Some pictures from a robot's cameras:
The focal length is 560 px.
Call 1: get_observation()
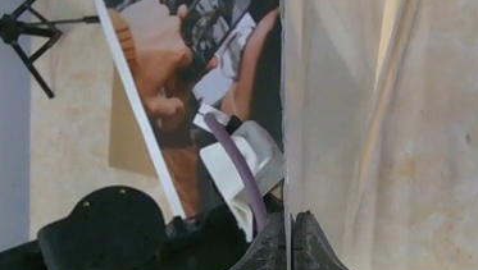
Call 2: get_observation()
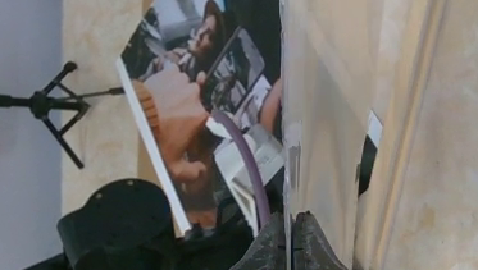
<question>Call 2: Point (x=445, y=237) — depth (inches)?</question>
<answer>17.0 in</answer>
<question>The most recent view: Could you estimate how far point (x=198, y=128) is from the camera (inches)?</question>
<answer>26.5 in</answer>
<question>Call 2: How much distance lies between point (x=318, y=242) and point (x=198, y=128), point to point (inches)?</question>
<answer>22.2 in</answer>
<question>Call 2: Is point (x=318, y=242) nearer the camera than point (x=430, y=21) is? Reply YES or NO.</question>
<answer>YES</answer>
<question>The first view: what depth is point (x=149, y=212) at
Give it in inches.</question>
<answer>13.4 in</answer>
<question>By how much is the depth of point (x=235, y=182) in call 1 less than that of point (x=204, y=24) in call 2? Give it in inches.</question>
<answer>12.0 in</answer>
